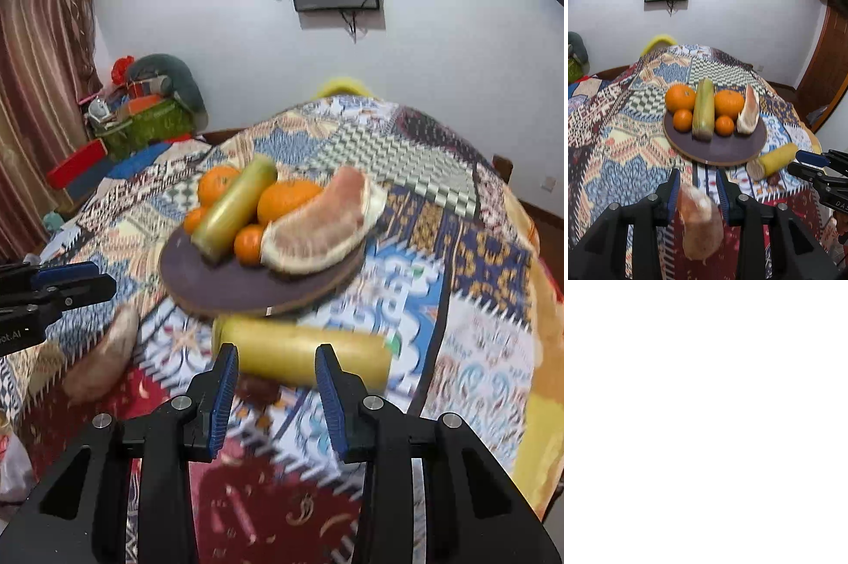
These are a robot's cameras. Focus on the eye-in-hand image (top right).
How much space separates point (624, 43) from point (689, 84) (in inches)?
48.88

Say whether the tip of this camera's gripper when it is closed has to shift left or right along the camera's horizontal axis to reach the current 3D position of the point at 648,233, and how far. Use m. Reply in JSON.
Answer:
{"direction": "left", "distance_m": 0.019}

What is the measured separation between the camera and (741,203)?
0.07 meters

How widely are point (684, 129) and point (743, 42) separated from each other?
1528 millimetres

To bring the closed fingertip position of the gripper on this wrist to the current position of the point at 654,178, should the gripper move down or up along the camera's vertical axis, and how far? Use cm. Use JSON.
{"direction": "down", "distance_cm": 1.9}

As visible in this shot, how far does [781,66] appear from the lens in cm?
150.3

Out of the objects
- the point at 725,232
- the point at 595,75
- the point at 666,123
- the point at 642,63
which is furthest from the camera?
the point at 595,75

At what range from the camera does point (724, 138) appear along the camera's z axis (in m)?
0.23

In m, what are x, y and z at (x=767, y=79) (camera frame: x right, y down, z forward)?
(0.900, -0.902, 1.694)

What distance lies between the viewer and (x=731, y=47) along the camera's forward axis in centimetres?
122.9

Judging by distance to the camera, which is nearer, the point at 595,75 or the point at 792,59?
the point at 595,75

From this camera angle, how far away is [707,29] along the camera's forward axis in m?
1.01

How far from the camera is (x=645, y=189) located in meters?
0.15

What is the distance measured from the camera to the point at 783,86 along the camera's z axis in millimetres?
1841

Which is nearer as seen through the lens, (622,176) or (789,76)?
(622,176)

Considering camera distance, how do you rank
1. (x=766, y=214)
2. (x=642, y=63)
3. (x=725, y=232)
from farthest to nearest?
(x=642, y=63), (x=725, y=232), (x=766, y=214)

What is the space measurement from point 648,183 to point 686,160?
0.218 ft

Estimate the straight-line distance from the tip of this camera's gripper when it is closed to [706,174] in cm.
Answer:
6.1

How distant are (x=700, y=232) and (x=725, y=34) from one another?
5.150ft

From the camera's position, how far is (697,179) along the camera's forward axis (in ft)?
0.59

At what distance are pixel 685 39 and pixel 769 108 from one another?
1.25 m

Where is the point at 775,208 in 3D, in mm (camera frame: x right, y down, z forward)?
(43, 43, 69)

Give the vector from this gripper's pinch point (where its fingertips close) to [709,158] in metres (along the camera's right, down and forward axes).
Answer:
(0.011, -0.007, 0.059)

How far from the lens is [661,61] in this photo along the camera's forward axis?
0.39 metres

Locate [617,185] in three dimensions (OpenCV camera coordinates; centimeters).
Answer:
(-12.0, 6.2, 13.9)

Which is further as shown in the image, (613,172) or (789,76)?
(789,76)

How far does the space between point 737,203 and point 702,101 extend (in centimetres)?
17.5
